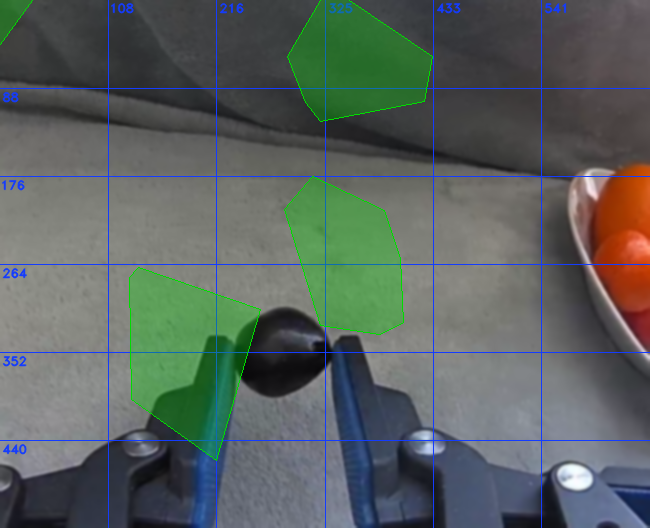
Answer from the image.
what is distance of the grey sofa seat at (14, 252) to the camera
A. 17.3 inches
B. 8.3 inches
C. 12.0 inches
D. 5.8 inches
D.
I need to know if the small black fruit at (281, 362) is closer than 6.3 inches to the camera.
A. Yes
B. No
A.
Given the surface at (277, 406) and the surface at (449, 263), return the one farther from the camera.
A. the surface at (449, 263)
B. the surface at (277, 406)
A.
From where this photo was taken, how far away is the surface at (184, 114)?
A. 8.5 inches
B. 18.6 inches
A.
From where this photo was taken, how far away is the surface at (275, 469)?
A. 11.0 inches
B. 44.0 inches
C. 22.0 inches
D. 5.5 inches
D.
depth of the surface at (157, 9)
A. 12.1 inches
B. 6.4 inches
B.
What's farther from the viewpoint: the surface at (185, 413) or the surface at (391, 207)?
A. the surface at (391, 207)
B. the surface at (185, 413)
A.
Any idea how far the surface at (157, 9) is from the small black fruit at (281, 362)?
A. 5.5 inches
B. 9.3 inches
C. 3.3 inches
A.
